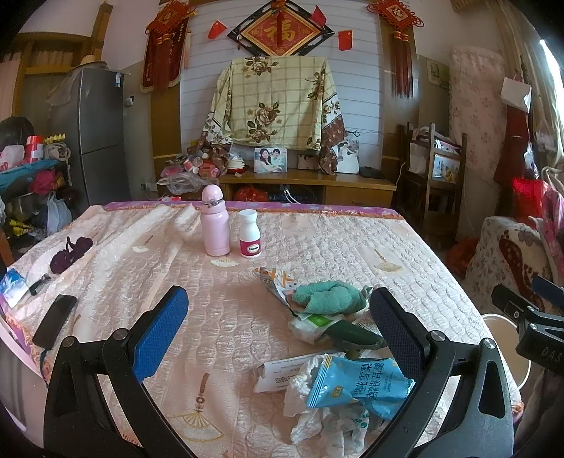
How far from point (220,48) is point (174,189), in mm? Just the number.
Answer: 1297
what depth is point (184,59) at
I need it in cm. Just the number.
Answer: 133.9
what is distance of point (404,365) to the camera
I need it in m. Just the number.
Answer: 0.063
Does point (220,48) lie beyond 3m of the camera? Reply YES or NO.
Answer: NO
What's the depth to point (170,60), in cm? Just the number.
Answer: 131.5
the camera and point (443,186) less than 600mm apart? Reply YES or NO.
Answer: NO
